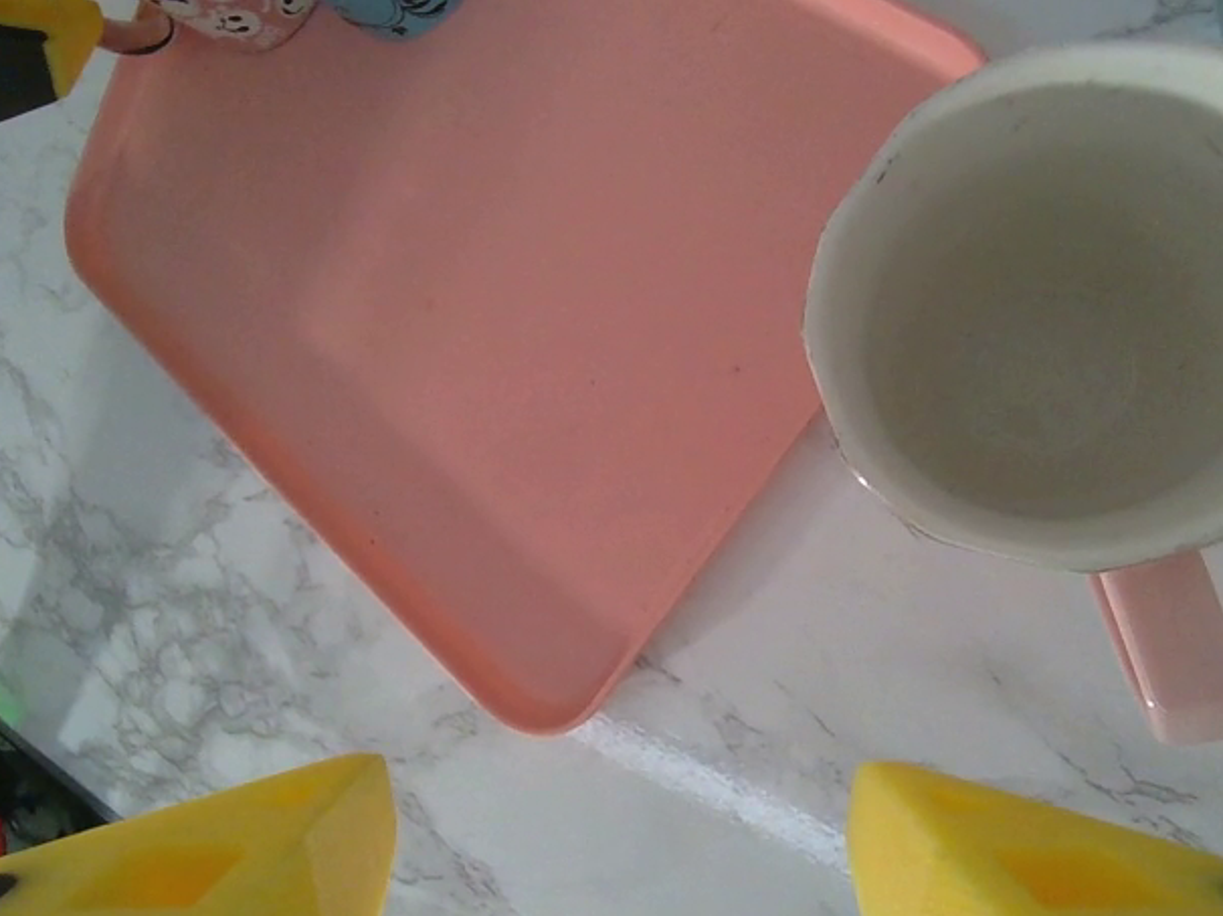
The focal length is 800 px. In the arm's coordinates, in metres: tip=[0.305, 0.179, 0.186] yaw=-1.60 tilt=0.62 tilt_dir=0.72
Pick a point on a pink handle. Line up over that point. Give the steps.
Pink handle: at (1177, 650)
Spot straight below the gripper: (862, 610)
Error right in the image ≈ 0.067 m
Error up in the image ≈ 0.010 m, ignoring height (the point only appears below the landing spot because of the viewpoint)
Image right, in the arm's axes = (cos(yaw), sin(yaw)) = (cos(-1.60), sin(-1.60)) = (-0.029, -1.000)
Image up, in the arm's axes = (-sin(yaw), cos(yaw)) = (1.000, -0.029)
Move = error right × image right + error up × image up = 0.067 × (-0.029, -1.000) + 0.010 × (1.000, -0.029) = (0.008, -0.067) m
Goal = tip + move = (0.305, 0.179) + (0.008, -0.067) = (0.313, 0.112) m
Distance to move = √(0.008² + (-0.067)²) = 0.067 m
Lined up before the move (within 0.02 m)? 0.067 ≥ 0.02, so no
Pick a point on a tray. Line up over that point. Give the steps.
Tray: at (476, 342)
Spot straight below the gripper: (862, 610)
Error right in the image ≈ -0.144 m
Error up in the image ≈ 0.095 m
Image right, in the arm's axes = (cos(yaw), sin(yaw)) = (cos(-1.60), sin(-1.60)) = (-0.029, -1.000)
Image up, in the arm's axes = (-sin(yaw), cos(yaw)) = (1.000, -0.029)
Move = error right × image right + error up × image up = -0.144 × (-0.029, -1.000) + 0.095 × (1.000, -0.029) = (0.099, 0.141) m
Goal = tip + move = (0.305, 0.179) + (0.099, 0.141) = (0.404, 0.320) m
Distance to move = √(0.099² + 0.141²) = 0.172 m
Lined up before the move (within 0.02 m)? 0.172 ≥ 0.02, so no
